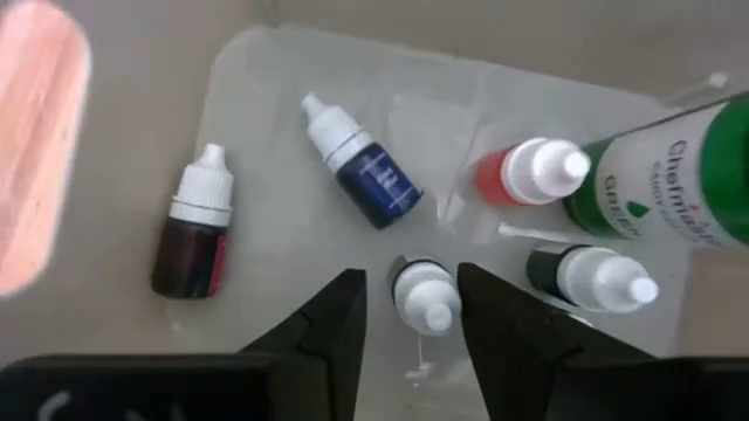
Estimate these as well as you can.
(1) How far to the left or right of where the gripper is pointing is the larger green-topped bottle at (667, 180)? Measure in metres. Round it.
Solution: 0.06 right
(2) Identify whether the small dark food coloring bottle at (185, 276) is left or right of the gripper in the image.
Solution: left
